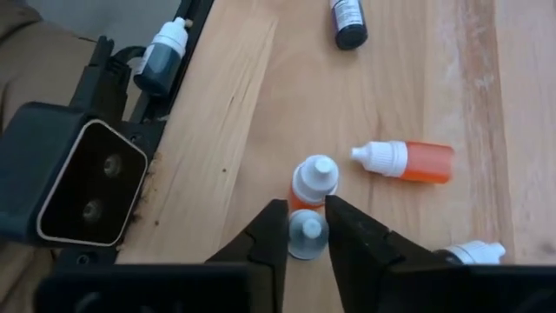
[request] Estimate how far the white cap at pixel (317, 172) lies from the small white-capped bottle at pixel (412, 161) in the physical scene. (Unit: inches)
[reply] 2.3 inches
[request] Hey, how wide's the small white-capped bottle at pixel (412, 161)? (Unit: inches)
[reply] 0.7 inches
[request] What's the physical length of the small white-capped bottle at pixel (412, 161)? (Unit: inches)
[reply] 1.9 inches
